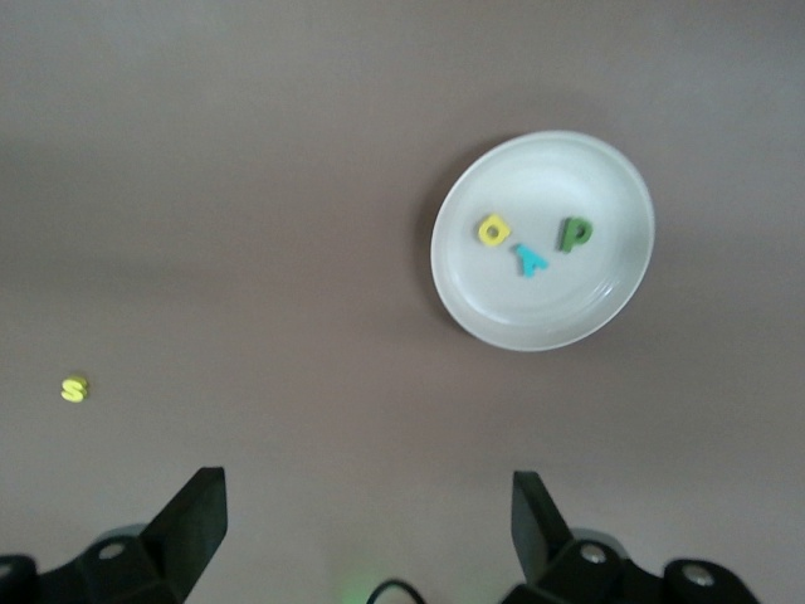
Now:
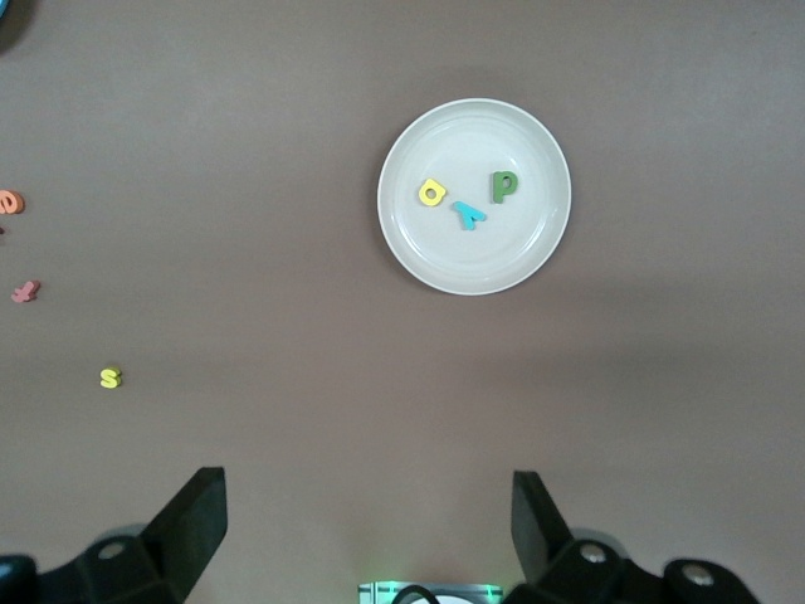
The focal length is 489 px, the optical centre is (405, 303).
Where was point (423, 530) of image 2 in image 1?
[415, 568]
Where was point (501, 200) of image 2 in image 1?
[568, 249]
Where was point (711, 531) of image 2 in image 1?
hidden
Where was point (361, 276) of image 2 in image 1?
[393, 311]
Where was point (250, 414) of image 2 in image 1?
[243, 443]
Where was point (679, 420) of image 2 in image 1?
[695, 486]
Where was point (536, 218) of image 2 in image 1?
[603, 274]
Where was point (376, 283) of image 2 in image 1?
[409, 321]
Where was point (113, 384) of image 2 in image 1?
[78, 397]
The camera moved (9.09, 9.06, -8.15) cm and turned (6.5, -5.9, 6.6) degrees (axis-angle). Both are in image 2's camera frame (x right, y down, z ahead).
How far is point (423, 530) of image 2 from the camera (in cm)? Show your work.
In image 1: (415, 568)
Lens distortion: small
With the camera's turn undone = (415, 568) rotated by (-6.5, 5.9, -6.6) degrees = (505, 642)
Parallax in y = 642 - 530 = 112 px
Pixels from centre = 642 - 303 = 339 px
Depth = (focal length * move down - pixels from centre * move ahead) / parallax = (489 * 9.06 - 339 * (-8.15)) / 112 = (4430.34 - (-2762.85)) / 112 = 7193.19 / 112 = 64.2 cm
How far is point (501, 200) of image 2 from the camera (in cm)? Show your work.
In image 1: (568, 249)
Lens distortion: small
With the camera's turn undone = (568, 249) rotated by (-6.5, 5.9, -6.6) degrees = (620, 282)
Parallax in x = 620 - 501 = 119 px
Pixels from centre = 620 - 405 = 215 px
Depth = (focal length * move right - pixels from centre * move ahead) / parallax = (489 * 9.09 - 215 * (-8.15)) / 119 = (4445.01 - (-1752.25)) / 119 = 6197.26 / 119 = 52.1 cm
